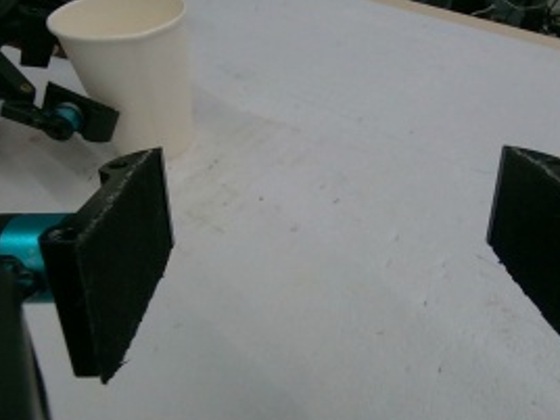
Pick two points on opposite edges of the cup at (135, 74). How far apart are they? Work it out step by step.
Actual size ≈ 6.1 cm
Edges: (80, 79), (188, 70)
Size in pixels = √((188 − 80)² + (79 − 70)²) = 108 px
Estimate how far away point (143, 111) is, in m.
0.27
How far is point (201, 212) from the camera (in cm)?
26.5
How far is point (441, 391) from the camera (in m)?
0.19
